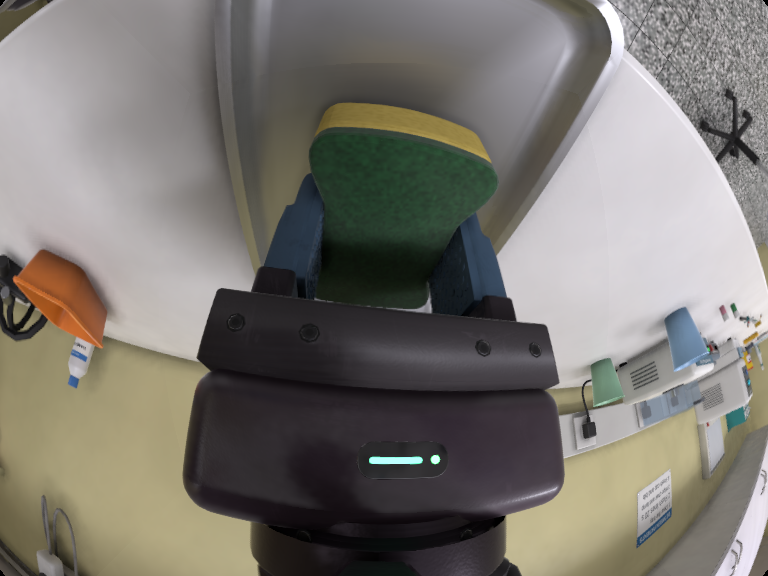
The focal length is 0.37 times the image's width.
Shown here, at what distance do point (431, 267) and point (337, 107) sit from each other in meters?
0.077

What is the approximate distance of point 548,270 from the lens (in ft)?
0.697

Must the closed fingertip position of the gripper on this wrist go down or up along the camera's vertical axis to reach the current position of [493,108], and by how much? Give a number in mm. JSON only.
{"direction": "up", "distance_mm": 50}

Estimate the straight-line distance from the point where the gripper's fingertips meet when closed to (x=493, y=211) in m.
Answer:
0.072

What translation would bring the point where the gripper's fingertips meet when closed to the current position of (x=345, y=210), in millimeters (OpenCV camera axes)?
(-14, 5, -29)

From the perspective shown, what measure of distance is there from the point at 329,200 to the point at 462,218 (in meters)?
0.048

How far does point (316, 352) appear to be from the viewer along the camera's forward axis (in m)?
0.061

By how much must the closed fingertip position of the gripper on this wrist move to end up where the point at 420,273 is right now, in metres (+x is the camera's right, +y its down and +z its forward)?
(0.016, 0.026, 0.002)

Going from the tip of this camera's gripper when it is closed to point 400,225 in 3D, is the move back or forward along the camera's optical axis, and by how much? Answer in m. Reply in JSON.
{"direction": "back", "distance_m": 0.023}

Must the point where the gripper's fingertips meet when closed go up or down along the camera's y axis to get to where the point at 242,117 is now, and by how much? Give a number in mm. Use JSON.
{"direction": "up", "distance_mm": 43}

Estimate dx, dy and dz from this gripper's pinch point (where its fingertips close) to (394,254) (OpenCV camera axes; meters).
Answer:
(0.004, 0.019, -0.008)

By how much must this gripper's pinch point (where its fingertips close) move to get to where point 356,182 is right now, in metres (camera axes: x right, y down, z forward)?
(-0.009, -0.001, -0.039)

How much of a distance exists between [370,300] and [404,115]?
0.305ft

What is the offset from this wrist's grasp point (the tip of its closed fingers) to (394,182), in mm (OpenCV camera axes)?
(3, -1, -39)

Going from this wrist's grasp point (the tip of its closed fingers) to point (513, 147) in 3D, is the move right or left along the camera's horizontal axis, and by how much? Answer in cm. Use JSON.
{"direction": "right", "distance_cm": 6.6}

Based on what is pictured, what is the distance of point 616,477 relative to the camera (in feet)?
1.662

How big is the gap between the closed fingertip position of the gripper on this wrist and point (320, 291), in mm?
50

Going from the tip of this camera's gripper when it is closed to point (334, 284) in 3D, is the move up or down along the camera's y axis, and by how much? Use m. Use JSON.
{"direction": "down", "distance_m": 0.031}

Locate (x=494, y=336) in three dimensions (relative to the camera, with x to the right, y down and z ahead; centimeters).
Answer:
(3.0, 1.3, 7.2)

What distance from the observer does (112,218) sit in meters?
0.158
